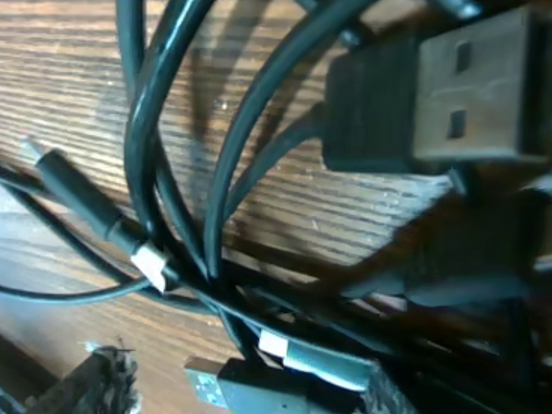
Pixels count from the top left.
If the small silver-tipped plug at pixel (x=263, y=395) tows the larger USB plug at pixel (x=456, y=77) behind it, which way is the pair heading in the image, right or left? Left
Which direction, left or right, in the image should the small silver-tipped plug at pixel (x=263, y=395) be carried to place it onto the larger USB plug at pixel (x=456, y=77)? Right
